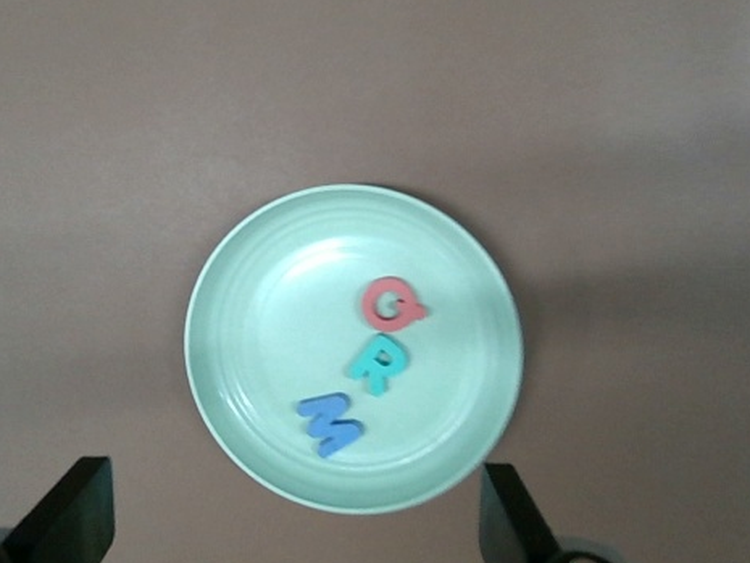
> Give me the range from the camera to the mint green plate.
39.5 centimeters
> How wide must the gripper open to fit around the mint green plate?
19.9 centimeters
